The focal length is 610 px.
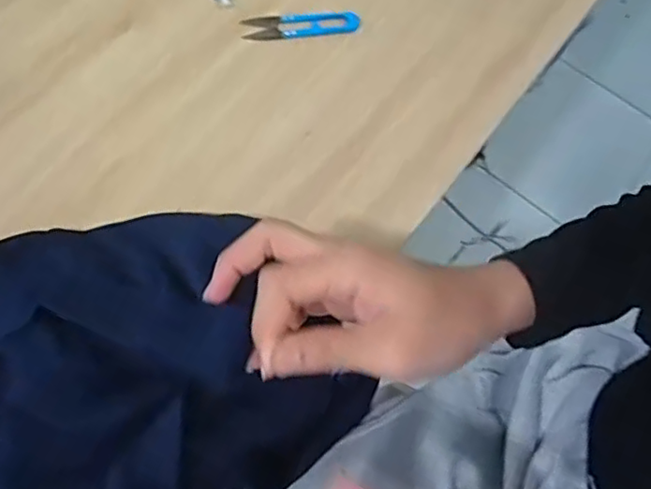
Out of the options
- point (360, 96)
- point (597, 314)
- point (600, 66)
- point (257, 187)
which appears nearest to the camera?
point (597, 314)

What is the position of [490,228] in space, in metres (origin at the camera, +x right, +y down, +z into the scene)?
(0.381, -0.044, 1.479)

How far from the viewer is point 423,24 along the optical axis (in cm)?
66.5

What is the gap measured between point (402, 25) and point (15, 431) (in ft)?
1.748

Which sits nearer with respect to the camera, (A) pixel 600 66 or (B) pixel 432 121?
(B) pixel 432 121

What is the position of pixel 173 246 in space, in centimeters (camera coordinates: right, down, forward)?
(-11.9, 0.1, 47.3)

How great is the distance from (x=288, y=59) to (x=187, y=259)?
10.31 inches

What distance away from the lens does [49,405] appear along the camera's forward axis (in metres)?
0.433

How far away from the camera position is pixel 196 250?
46.3cm

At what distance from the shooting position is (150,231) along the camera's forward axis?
1.643 ft

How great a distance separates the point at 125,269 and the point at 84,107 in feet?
0.680

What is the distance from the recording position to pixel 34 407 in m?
0.431

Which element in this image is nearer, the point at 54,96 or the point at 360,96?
the point at 54,96

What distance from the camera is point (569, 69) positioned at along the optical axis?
1640 millimetres

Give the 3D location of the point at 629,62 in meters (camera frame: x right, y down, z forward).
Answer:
(0.806, -0.491, 1.664)

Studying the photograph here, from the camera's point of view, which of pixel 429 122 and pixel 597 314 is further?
pixel 429 122

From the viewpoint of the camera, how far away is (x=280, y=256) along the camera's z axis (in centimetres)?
37.6

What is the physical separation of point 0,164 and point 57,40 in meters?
0.140

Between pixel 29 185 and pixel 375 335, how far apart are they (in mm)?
376

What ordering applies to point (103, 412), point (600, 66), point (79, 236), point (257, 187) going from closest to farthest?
point (103, 412) → point (79, 236) → point (257, 187) → point (600, 66)

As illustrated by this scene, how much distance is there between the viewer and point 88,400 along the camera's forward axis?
439 mm

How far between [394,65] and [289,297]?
387 mm

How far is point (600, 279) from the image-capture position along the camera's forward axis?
0.391 m
